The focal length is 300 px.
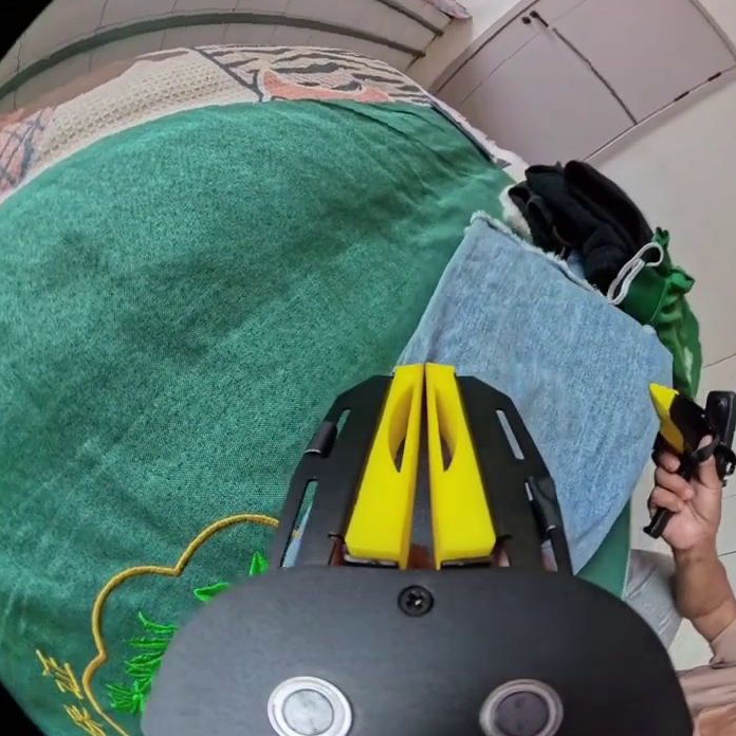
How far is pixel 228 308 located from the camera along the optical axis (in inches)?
8.61

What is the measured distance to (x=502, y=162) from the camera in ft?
2.228

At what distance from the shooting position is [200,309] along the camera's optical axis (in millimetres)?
206

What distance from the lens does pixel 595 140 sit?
5.223 feet

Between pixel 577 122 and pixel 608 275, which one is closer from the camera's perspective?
pixel 608 275

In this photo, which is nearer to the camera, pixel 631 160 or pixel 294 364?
pixel 294 364

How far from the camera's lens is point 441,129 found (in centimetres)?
57.2

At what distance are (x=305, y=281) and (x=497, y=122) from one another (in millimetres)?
2863

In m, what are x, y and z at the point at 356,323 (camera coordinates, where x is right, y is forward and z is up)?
(-0.011, 0.273, 0.041)

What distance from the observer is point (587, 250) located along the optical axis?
37.3 cm

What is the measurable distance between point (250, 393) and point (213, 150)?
0.822ft

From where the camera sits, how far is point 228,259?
227 mm

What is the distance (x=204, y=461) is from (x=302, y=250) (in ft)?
0.647

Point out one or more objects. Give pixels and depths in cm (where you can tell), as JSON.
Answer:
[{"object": "green bedspread", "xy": [159, 300]}, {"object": "green garment", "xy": [670, 300], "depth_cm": 32.4}, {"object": "black garment", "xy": [582, 216], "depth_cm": 37.9}, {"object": "light blue jeans", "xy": [538, 354]}]

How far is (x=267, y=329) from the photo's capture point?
22.9 centimetres

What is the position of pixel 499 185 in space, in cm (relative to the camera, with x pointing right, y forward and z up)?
(29.1, 58.2, 43.7)

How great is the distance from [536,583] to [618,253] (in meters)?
0.514

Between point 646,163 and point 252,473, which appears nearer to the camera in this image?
point 252,473
